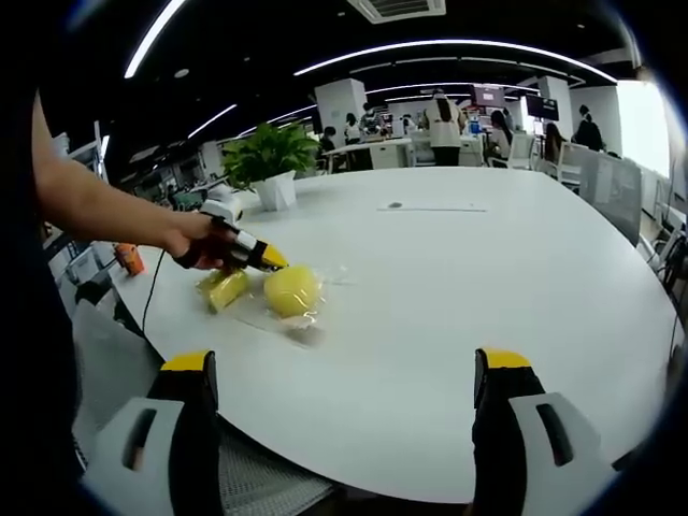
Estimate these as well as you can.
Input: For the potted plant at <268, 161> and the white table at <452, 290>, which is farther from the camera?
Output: The potted plant
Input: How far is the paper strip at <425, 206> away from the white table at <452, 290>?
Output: About 13.2 inches
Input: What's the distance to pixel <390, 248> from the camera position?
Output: About 16.5 inches
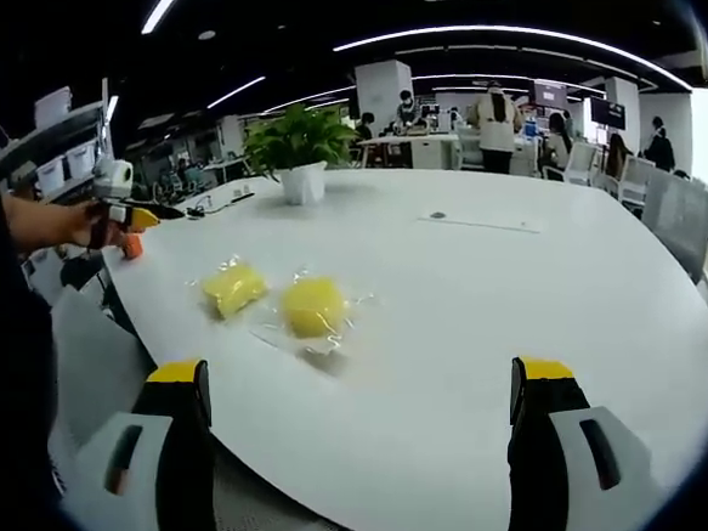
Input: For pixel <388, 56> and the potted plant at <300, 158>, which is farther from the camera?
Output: Pixel <388, 56>
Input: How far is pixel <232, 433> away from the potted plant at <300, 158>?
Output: About 28.8 inches
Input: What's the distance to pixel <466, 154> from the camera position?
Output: About 110.5 inches
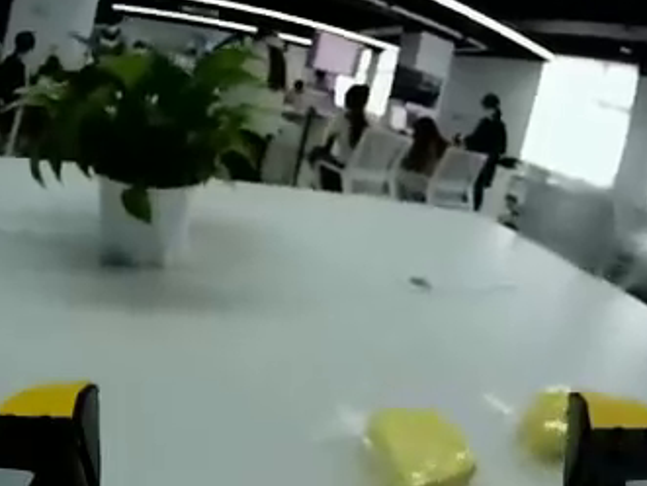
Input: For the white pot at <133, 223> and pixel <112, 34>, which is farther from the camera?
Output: Pixel <112, 34>
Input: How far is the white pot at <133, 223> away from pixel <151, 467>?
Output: About 13.6 inches
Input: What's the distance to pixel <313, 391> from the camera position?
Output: About 16.4 inches
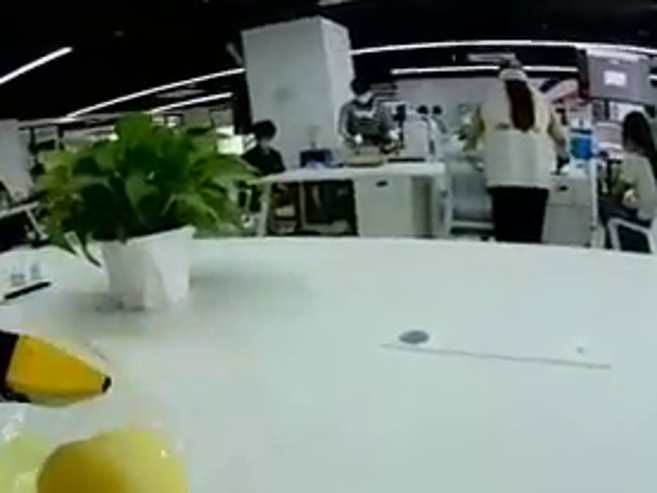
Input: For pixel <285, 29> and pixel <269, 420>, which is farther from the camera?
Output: Pixel <285, 29>
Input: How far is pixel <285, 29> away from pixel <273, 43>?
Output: About 9.1 inches
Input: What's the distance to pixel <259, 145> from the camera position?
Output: About 182.7 inches
